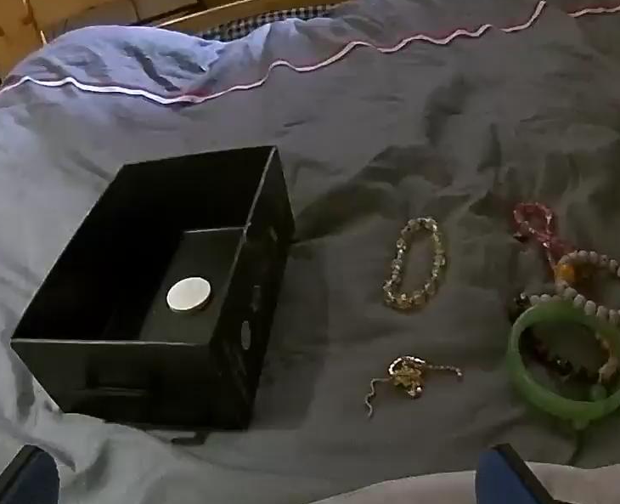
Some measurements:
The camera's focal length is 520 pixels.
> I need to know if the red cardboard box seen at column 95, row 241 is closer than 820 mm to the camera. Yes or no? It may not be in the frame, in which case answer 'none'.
none
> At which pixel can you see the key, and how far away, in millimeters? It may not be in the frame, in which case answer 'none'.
none
> what is distance of the open black box seen at column 160, row 290 to the camera
Report lengths in millimeters. Reply in plain English. It may not be in the frame, in which case answer 'none'.
Estimated at 349 mm.
